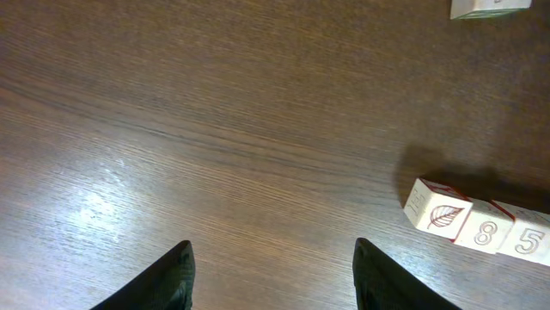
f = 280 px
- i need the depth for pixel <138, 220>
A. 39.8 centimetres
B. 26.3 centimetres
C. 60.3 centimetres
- B
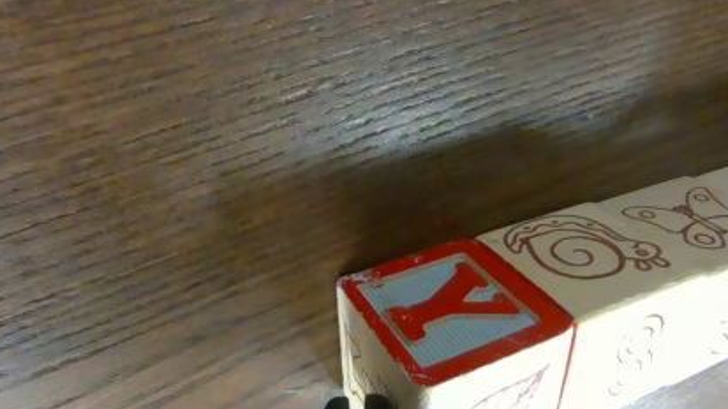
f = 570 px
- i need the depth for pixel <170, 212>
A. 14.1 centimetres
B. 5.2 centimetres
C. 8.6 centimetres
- C
